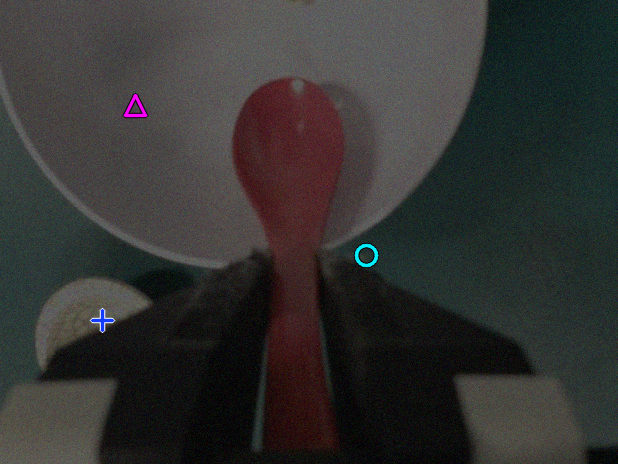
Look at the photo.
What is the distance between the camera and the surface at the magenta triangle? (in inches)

10.1 inches

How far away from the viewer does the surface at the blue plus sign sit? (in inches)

11.4 inches

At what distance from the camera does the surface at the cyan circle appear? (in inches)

11.2 inches

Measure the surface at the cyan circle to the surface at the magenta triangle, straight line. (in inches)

4.7 inches

